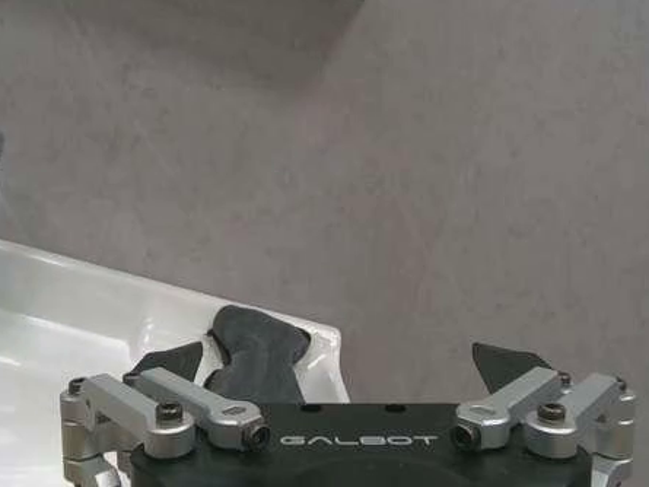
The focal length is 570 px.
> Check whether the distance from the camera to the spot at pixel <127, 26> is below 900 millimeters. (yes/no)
Yes.
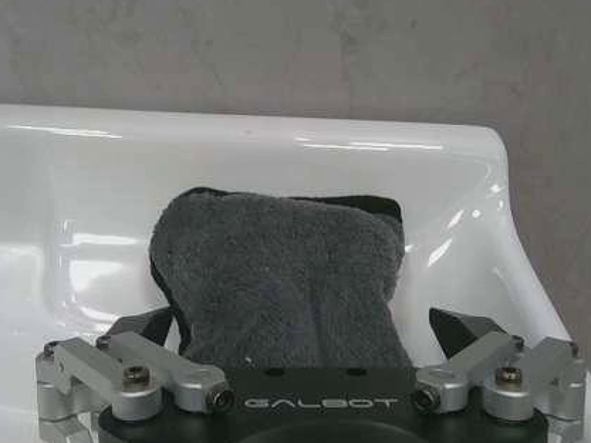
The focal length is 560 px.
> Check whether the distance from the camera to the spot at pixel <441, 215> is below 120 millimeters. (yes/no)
No.
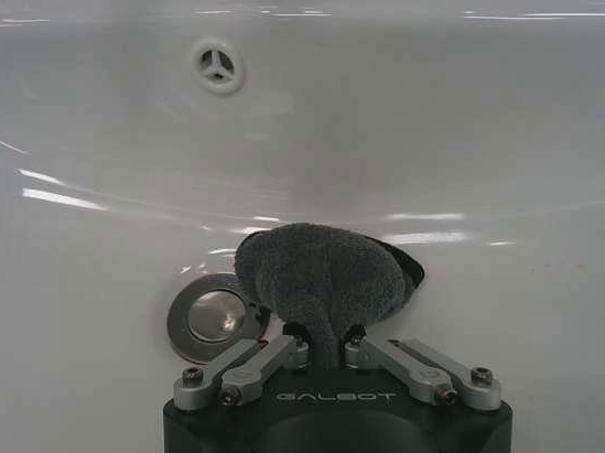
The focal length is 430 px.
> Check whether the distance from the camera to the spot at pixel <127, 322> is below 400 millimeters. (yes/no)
Yes.
